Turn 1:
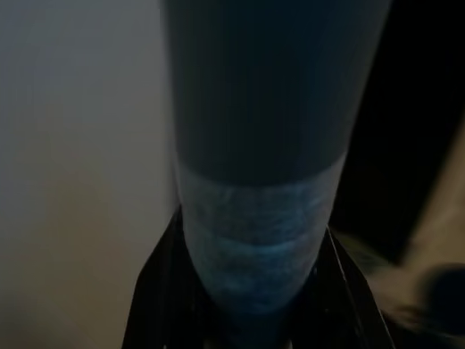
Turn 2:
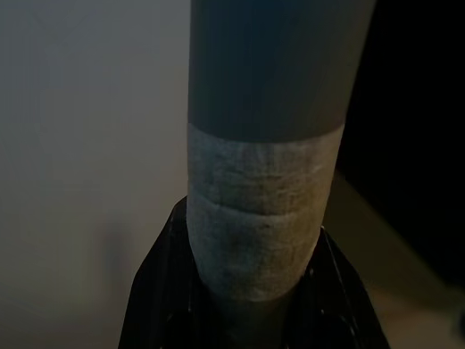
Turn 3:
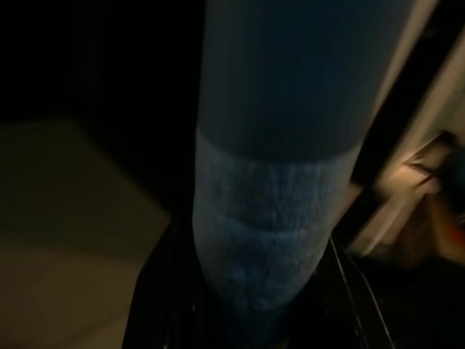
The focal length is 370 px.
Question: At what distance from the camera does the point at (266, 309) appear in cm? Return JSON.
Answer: {"result_cm": 6}

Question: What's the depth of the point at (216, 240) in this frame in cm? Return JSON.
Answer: {"result_cm": 6}

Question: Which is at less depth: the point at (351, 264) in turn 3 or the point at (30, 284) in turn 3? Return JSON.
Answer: {"result": "point at (351, 264) in turn 3"}

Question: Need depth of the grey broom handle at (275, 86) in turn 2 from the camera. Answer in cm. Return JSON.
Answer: {"result_cm": 5}

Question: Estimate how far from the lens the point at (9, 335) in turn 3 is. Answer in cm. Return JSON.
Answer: {"result_cm": 80}

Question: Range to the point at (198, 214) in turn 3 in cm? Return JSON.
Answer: {"result_cm": 6}

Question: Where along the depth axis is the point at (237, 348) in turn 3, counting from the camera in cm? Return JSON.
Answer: {"result_cm": 7}

